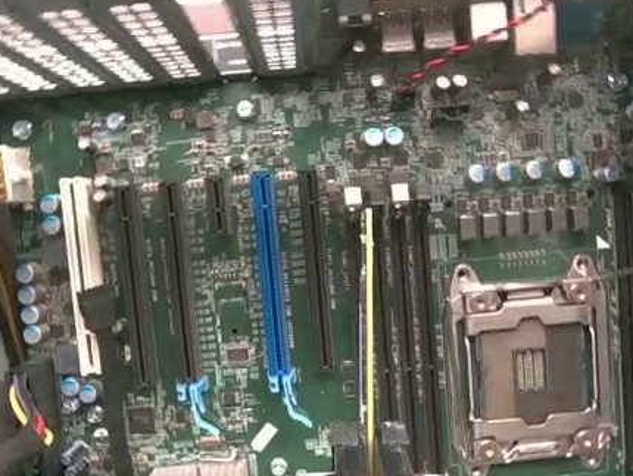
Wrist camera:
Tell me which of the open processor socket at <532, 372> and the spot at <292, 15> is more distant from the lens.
open processor socket at <532, 372>
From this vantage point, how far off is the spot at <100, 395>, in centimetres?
27
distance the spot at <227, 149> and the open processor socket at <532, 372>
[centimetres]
18
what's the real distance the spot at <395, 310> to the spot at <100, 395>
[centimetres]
14
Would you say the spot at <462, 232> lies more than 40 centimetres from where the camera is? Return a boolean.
False
